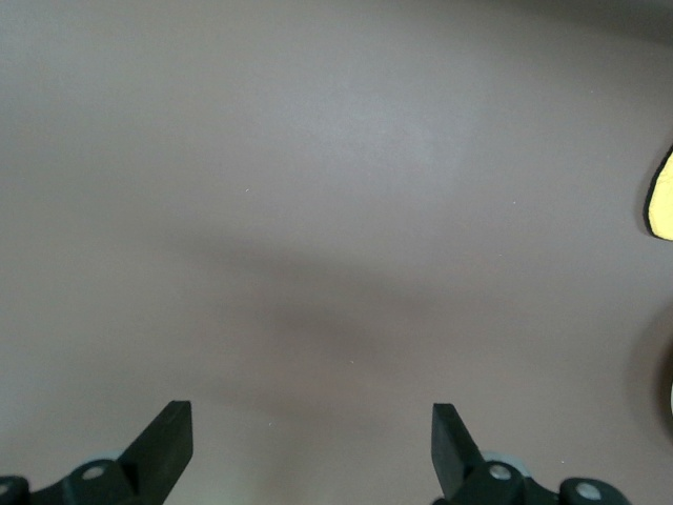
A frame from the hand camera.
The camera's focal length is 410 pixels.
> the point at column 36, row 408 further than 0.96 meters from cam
No
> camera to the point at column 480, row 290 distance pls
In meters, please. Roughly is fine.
0.58
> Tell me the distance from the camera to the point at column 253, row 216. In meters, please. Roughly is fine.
0.57
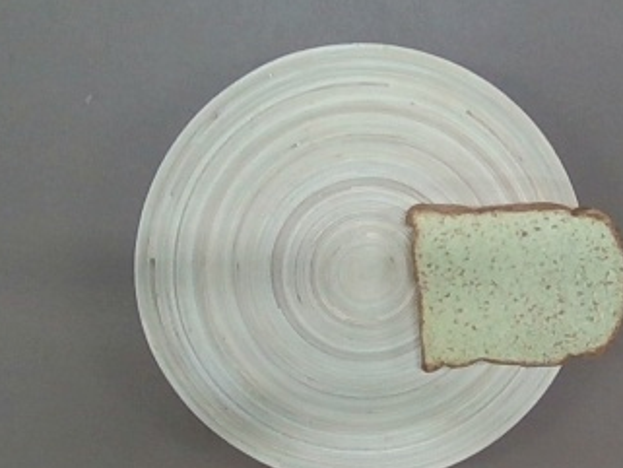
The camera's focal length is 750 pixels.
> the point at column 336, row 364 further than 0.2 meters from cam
Yes
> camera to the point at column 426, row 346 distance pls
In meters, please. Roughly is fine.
0.51
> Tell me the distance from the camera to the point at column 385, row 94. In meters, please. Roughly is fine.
0.49
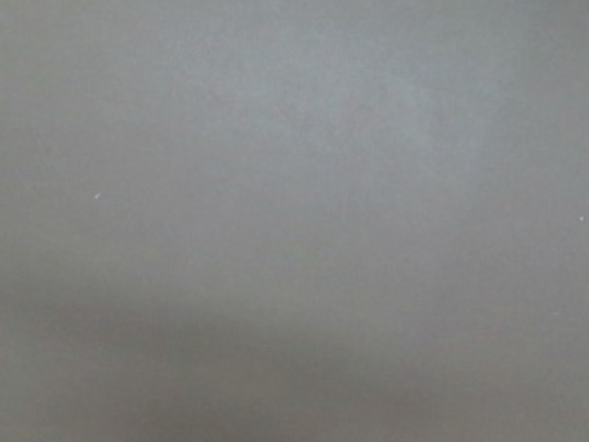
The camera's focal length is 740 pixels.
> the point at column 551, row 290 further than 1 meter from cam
No
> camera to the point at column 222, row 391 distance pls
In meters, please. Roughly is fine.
0.58
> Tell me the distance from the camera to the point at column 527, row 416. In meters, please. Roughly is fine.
0.58
